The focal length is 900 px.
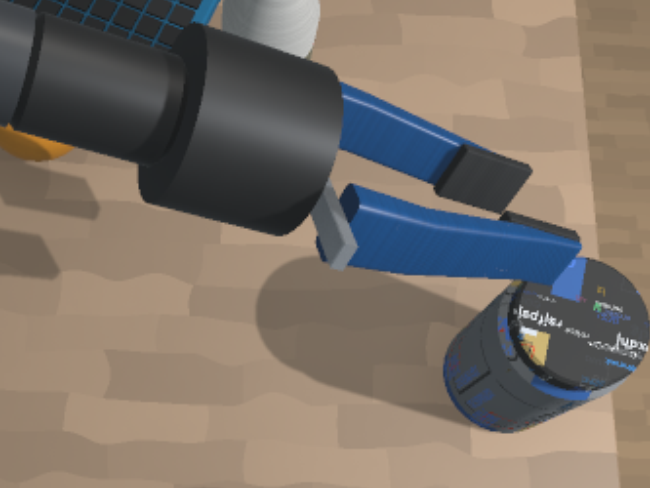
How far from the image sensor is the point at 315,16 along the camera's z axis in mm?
554

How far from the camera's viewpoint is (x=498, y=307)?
20.73 inches

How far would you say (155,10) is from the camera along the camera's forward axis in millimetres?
690

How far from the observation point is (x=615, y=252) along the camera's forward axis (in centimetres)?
164.6

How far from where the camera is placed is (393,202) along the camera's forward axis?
0.339 metres

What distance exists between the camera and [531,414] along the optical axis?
55.8 cm

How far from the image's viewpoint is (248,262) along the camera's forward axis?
0.646 metres
